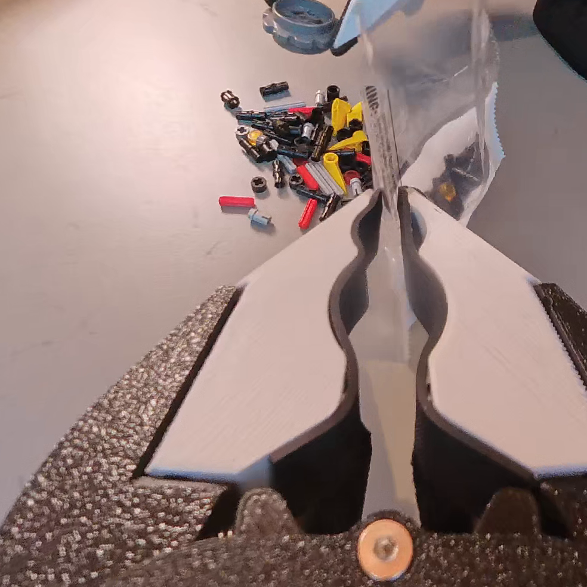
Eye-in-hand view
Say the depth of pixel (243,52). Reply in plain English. Maybe 296mm.
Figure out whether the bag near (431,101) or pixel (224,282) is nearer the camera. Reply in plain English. The bag near (431,101) is the nearer one.
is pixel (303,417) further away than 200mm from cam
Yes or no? no
